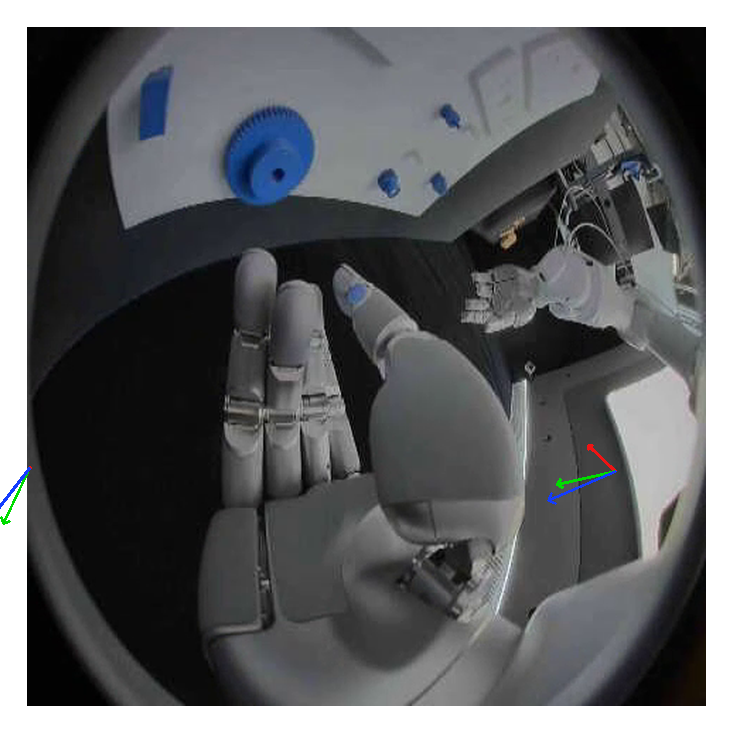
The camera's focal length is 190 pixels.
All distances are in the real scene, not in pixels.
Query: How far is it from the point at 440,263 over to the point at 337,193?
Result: 1.47 m
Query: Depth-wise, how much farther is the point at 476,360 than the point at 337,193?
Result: 1.30 m
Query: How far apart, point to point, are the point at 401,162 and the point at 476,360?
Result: 1.62 m
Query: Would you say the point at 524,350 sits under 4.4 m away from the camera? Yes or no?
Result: Yes
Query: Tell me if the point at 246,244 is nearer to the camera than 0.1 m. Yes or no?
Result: No
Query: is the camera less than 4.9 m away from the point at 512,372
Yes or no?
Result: Yes
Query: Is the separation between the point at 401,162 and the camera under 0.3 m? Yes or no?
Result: Yes
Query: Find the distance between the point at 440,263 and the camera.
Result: 1.38 m
